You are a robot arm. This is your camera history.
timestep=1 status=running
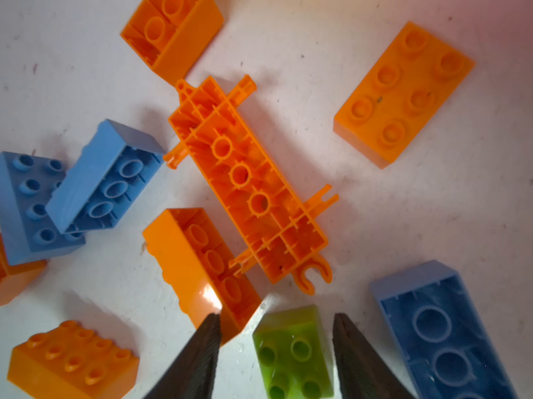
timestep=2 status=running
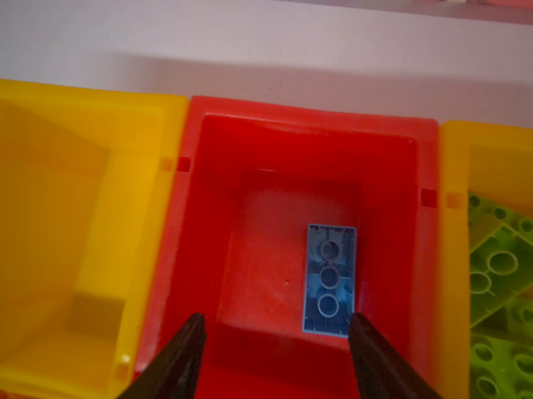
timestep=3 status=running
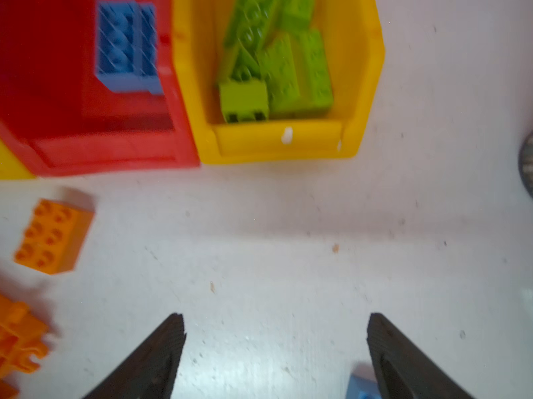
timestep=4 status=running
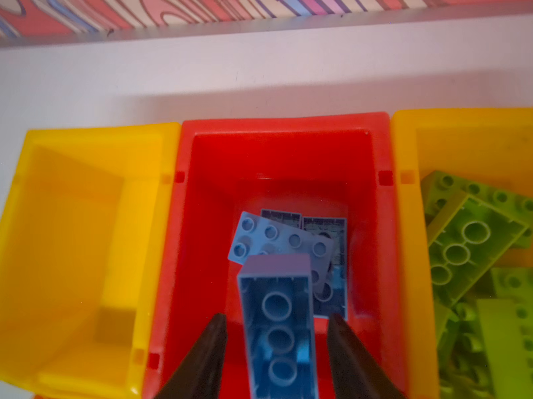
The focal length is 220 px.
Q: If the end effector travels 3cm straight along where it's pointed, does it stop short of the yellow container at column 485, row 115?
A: yes
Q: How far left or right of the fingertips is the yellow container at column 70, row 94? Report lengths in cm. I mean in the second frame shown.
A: Around 11.0cm to the left.
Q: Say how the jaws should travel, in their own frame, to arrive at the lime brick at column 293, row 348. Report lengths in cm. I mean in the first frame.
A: It's 1.0cm to the right, 1.4cm down and 0.0cm back.
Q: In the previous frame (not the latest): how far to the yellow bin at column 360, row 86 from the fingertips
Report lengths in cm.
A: 13.7cm away.
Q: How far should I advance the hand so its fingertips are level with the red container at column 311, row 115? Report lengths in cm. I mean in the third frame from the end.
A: Close to 5.1cm.
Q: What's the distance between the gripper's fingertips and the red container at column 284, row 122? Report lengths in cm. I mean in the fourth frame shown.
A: About 9.7cm.
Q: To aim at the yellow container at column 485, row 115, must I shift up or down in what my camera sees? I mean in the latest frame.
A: Nudge it up.
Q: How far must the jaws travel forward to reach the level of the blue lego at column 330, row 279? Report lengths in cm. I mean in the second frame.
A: Looks like 4.6cm.
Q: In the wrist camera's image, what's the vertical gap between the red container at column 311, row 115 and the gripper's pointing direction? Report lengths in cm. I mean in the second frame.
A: Shift 7.3cm up to line up.
